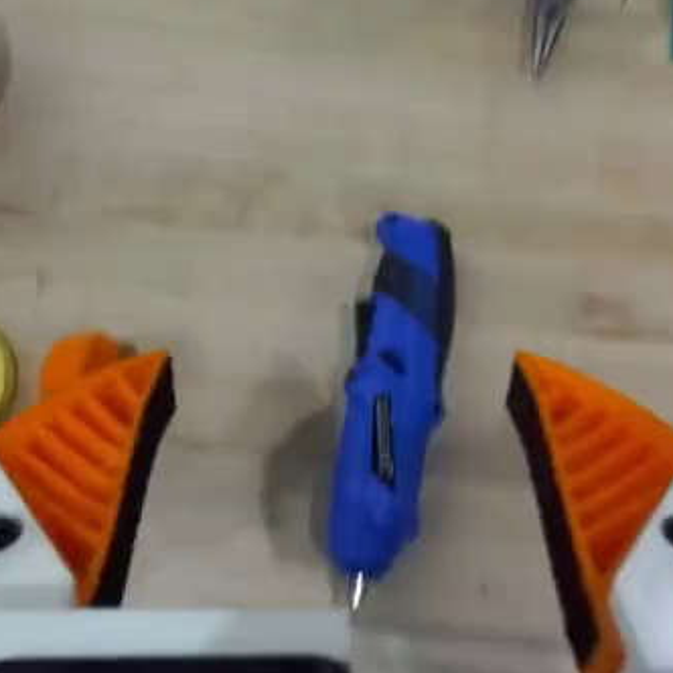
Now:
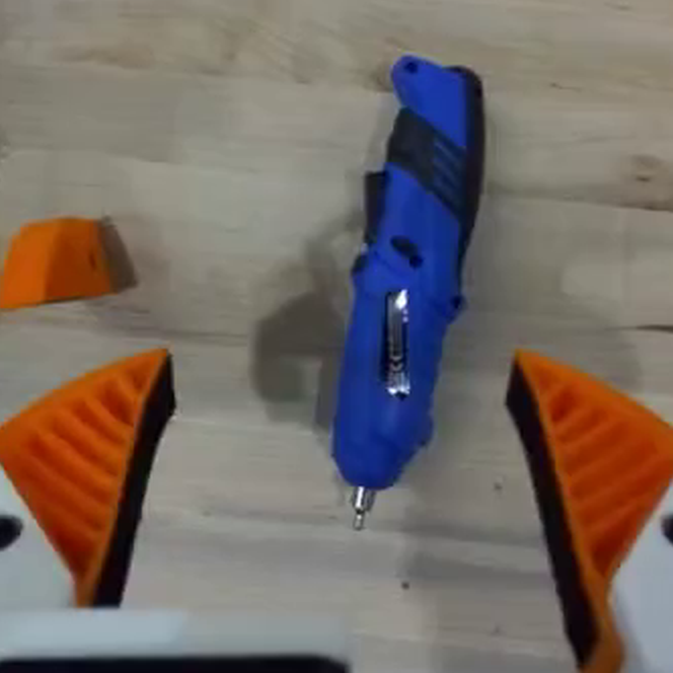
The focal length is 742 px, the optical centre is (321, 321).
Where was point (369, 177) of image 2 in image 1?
[358, 306]
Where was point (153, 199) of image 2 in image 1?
[171, 328]
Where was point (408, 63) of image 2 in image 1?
[390, 216]
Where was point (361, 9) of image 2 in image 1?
[350, 180]
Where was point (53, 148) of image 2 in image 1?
[89, 285]
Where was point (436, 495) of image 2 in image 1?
[425, 600]
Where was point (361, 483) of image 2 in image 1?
[356, 568]
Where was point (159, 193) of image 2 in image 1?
[177, 323]
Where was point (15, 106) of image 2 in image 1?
[60, 251]
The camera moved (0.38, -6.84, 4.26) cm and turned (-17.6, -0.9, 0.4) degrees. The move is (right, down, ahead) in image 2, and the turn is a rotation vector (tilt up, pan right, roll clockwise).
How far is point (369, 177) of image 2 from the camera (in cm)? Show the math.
Match in image 1: (358, 306)
Lens distortion: small
Corrected for the turn = (358, 306) rotated by (17.6, 0.9, -0.4) degrees = (371, 69)
Disparity in y = 69 - 177 = -108 px
Pixels from centre = 69 - 321 = -252 px
Depth = (focal length * move down - pixels from centre * move ahead) / disparity = (742 * (-6.84) - (-252) * 4.26) / (-108) = (-5075.28 - (-1073.52)) / (-108) = -4001.76 / (-108) = 37.1 cm
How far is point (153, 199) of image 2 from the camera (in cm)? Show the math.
Match in image 1: (171, 328)
Lens distortion: small
Corrected for the turn = (171, 328) rotated by (17.6, 0.9, -0.4) degrees = (176, 95)
Disparity in y = 95 - 199 = -104 px
Pixels from centre = 95 - 321 = -226 px
Depth = (focal length * move down - pixels from centre * move ahead) / disparity = (742 * (-6.84) - (-226) * 4.26) / (-104) = (-5075.28 - (-962.76)) / (-104) = -4112.52 / (-104) = 39.5 cm
